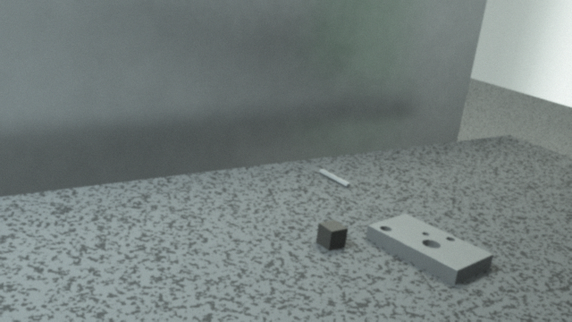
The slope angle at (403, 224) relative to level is 0 degrees.
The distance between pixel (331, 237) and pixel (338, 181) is 0.250 meters.
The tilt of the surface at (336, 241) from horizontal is 90 degrees.
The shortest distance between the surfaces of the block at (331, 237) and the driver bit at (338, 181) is 0.197 meters.
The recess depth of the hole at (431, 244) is 0.008 meters.
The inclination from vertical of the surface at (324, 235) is 0 degrees.
